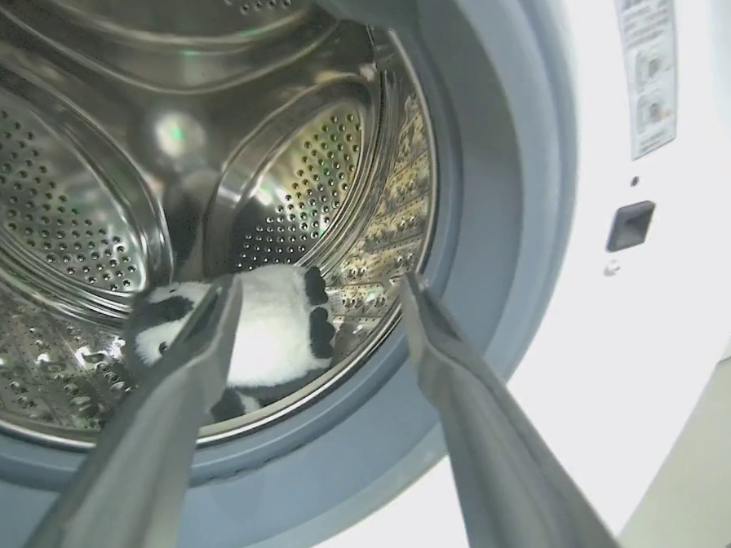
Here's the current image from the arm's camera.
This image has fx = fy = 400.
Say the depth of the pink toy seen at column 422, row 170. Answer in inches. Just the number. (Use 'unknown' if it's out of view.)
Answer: unknown
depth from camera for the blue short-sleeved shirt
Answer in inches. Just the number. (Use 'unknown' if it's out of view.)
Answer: unknown
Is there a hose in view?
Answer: Nope
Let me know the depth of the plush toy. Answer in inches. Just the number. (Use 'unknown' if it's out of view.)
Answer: 15.0
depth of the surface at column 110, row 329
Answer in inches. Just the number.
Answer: 18.7
